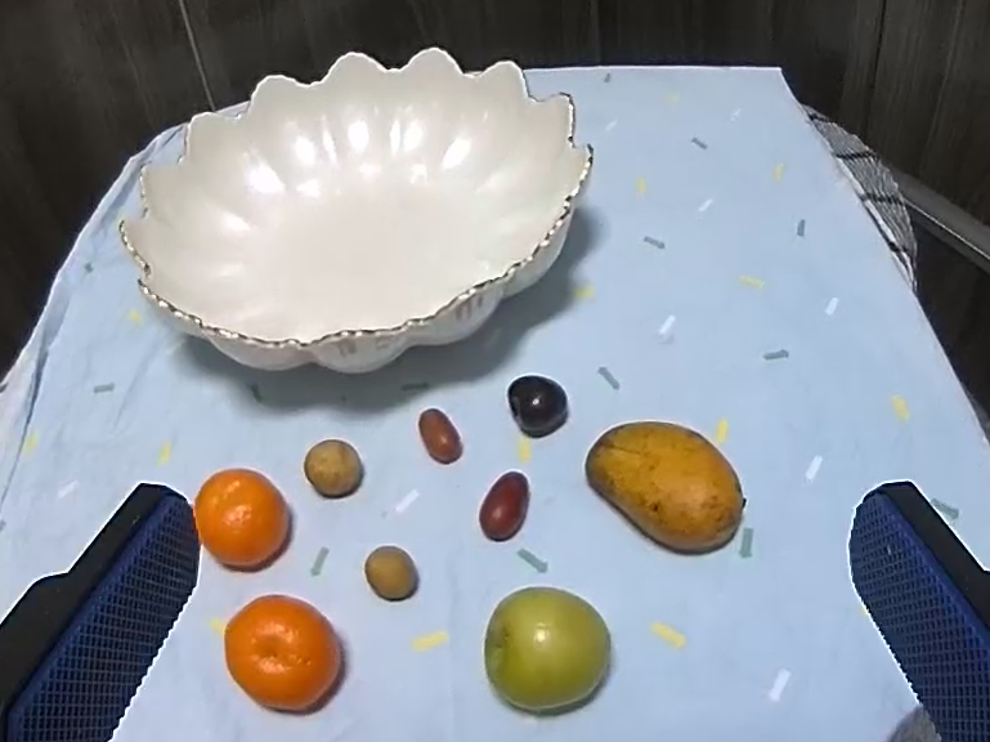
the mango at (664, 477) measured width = 4.8 cm
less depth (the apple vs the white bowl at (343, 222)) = the apple
